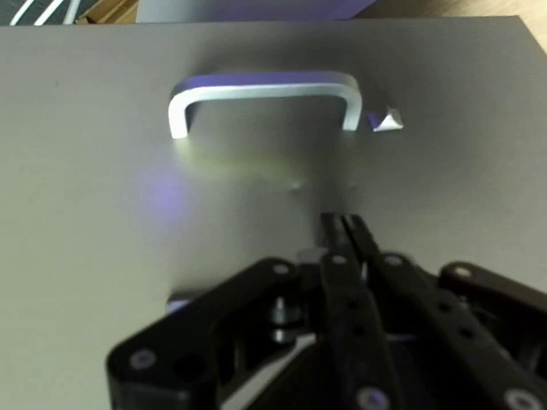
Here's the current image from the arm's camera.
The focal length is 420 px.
Straight-line distance, the handle seen at (266,86) to the spot at (415,210): 0.095 metres.
The camera sees the handle seen at (266,86) at a depth of 0.204 metres.
Seen from the camera, the spot at (497,244) lies at a depth of 0.199 metres.
Measured from the camera, the spot at (415,210) is 0.208 metres away.
